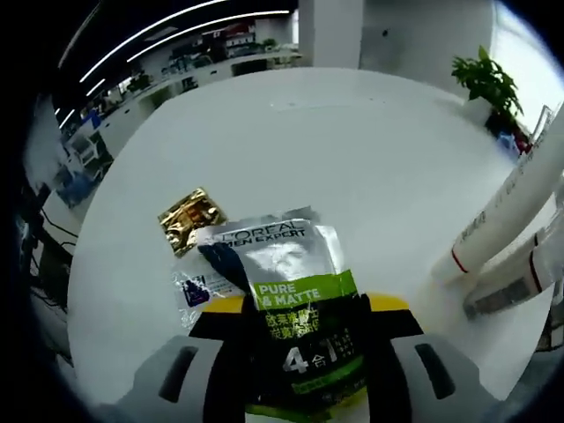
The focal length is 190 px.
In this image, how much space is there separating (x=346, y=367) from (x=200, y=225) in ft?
0.551

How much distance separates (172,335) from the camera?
0.327ft

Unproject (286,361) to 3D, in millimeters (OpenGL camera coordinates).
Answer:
(-8, -84, -85)

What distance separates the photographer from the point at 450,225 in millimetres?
156

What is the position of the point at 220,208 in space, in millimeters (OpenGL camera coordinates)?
(-79, 9, -174)

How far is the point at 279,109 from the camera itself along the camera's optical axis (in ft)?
1.046

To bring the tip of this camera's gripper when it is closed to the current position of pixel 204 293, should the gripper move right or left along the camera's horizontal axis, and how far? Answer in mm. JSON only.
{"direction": "left", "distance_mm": 72}

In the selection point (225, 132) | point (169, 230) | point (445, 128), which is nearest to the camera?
point (169, 230)

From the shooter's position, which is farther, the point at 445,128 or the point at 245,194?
the point at 445,128

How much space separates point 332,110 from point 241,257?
1.047ft

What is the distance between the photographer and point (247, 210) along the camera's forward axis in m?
0.172

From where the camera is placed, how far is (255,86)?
18.25 inches

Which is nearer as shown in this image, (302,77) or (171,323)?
(171,323)

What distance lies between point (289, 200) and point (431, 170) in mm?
204

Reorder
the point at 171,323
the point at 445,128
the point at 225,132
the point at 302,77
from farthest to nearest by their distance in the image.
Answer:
the point at 302,77 → the point at 445,128 → the point at 225,132 → the point at 171,323

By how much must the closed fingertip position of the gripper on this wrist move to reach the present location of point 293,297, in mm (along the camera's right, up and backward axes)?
(-1, 2, 19)

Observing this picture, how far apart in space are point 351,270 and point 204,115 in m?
0.425

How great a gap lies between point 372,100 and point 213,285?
1.620 feet

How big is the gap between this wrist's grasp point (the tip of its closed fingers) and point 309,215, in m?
0.063

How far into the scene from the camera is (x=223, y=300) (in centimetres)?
9.3

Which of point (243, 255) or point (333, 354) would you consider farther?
point (243, 255)

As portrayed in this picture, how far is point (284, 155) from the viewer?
222 millimetres

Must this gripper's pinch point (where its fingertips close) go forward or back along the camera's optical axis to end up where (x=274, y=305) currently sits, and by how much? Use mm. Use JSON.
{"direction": "back", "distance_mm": 22}

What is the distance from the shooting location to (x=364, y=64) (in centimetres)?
216.5

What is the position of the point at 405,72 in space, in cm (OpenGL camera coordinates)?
(146.9, 200.6, -168.6)

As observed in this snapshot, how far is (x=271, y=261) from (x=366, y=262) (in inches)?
2.89

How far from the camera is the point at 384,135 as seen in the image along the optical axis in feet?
0.849
